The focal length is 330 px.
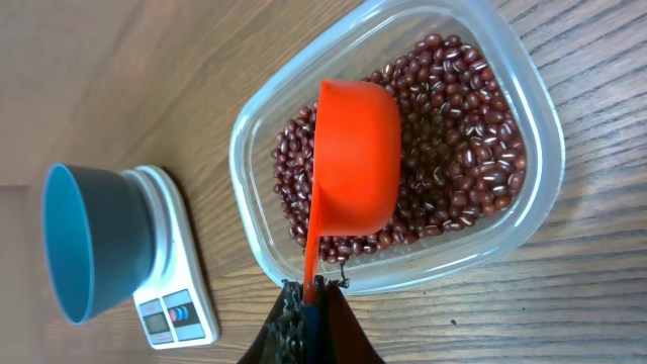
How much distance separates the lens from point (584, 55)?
151mm

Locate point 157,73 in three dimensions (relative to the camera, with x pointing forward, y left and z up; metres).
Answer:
(0.411, 0.206, 0.135)

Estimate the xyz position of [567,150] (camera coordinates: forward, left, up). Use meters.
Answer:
(0.156, -0.118, 0.015)

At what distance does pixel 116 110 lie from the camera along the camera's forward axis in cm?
49.9

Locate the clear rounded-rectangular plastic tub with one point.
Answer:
(243, 141)

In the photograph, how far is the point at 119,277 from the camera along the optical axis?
0.31 meters

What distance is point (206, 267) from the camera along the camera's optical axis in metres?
0.36

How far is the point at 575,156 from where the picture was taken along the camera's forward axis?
15.4 centimetres

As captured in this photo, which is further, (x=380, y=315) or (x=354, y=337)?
(x=380, y=315)

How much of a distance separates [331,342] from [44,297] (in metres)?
1.12

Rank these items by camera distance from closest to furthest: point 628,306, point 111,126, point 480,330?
1. point 628,306
2. point 480,330
3. point 111,126

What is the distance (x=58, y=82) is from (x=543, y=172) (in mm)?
689

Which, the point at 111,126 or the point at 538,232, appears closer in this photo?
the point at 538,232

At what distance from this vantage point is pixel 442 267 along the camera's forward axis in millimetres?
127

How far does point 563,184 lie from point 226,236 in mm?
281

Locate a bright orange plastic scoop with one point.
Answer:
(354, 152)

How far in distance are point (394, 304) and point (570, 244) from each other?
10.8cm

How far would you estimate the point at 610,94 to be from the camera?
0.15m

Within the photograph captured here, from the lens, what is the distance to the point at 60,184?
0.37m
